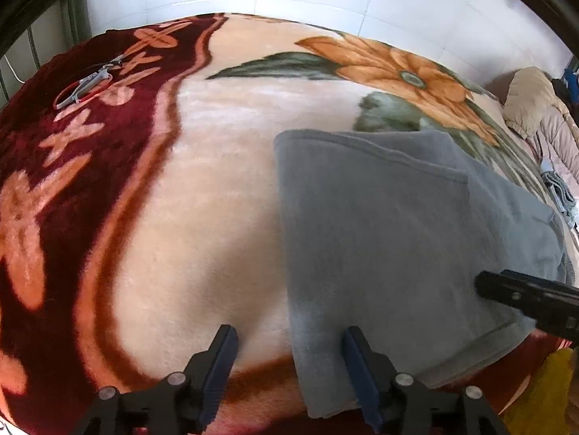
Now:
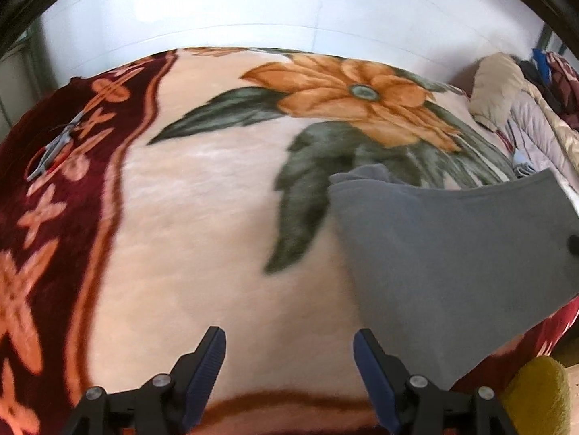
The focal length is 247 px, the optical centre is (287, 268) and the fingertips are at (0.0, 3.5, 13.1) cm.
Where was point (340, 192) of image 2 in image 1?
[423, 144]
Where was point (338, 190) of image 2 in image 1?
[419, 142]
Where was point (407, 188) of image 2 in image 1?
[474, 158]
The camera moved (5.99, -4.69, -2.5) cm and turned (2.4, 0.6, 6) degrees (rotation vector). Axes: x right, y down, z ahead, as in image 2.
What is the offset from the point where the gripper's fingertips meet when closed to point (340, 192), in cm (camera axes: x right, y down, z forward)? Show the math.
In image 1: (423, 144)
Lens distortion: too large to triangulate
Estimated depth ≈ 20.6 cm
Right of the camera ≈ 4.6 cm
Down from the camera ≈ -6.6 cm
From the fingertips = (right, down, depth) - fingertips = (4.6, -6.6, 20.6) - (0.0, 3.5, 13.1) = (4.6, -10.1, 7.5) cm
Between the fingers? no
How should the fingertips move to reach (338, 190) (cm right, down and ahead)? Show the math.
In image 1: (419, 142)
Lens distortion: too large to triangulate
Estimated depth ≈ 20.7 cm
Right of the camera ≈ 4.4 cm
Down from the camera ≈ -6.8 cm
From the fingertips = (right, down, depth) - fingertips = (4.4, -6.8, 20.7) - (0.0, 3.5, 13.1) = (4.4, -10.3, 7.6) cm
Between the fingers? no
